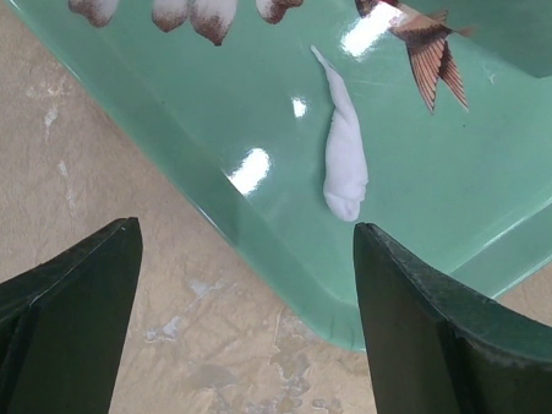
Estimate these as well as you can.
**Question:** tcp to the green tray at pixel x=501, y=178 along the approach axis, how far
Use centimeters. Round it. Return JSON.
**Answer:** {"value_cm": 5}

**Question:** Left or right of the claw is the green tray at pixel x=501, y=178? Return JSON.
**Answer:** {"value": "right"}

